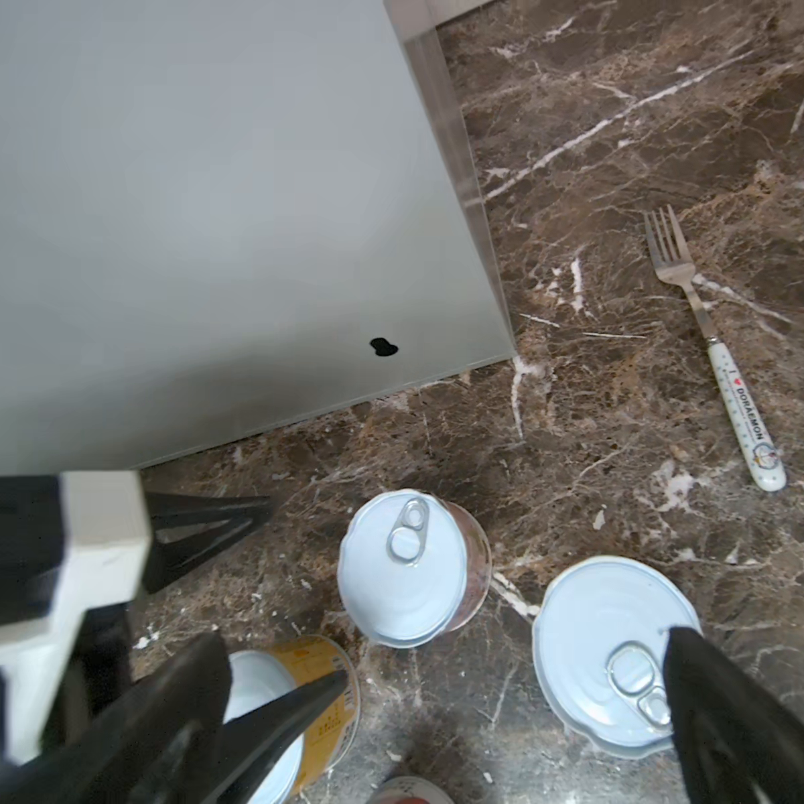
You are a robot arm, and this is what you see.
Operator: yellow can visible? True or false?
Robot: True.
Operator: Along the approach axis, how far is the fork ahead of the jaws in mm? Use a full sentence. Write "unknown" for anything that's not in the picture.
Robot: For the fingertips to be even with the fork, the arm must advance 196 mm.
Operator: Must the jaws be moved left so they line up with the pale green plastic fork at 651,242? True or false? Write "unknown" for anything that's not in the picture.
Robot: unknown
